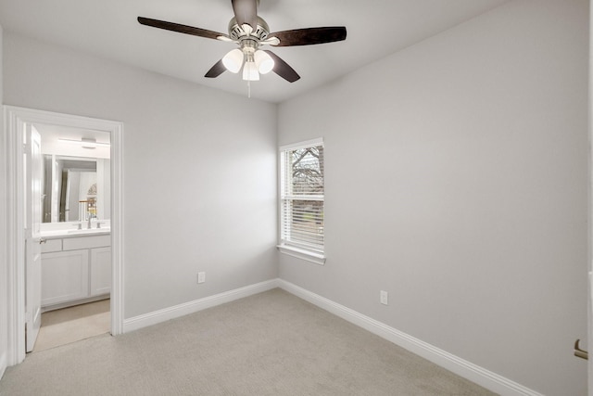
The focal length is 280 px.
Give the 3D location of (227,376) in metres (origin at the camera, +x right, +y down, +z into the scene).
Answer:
(-0.52, 1.36, 2.11)

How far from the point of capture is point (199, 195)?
3.25 m

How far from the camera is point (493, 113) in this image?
1.94m

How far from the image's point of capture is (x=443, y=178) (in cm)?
222

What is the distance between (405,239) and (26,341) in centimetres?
338

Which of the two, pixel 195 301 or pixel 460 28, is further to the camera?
pixel 195 301

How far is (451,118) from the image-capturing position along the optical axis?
85.2 inches

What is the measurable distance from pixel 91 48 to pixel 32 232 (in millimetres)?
1687

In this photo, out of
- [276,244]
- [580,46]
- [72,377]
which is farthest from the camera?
[276,244]

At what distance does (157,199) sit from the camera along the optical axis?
295 centimetres

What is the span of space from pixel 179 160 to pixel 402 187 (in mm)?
2356

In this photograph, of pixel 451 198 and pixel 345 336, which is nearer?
pixel 451 198

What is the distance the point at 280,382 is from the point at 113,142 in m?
2.59

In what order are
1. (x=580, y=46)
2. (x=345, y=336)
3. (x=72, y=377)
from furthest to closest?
(x=345, y=336) > (x=72, y=377) > (x=580, y=46)

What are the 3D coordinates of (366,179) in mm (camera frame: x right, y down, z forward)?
(711, -188, 2822)

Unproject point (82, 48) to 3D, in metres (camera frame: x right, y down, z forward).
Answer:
(-1.88, -1.31, 2.44)

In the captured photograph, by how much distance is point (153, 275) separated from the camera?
293cm

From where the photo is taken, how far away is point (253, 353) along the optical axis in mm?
2406

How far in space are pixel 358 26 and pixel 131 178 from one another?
249cm

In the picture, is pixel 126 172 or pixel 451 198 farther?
pixel 126 172

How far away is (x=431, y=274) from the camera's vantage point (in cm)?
231

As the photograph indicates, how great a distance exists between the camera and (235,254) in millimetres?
3578

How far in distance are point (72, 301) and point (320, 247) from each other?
124 inches
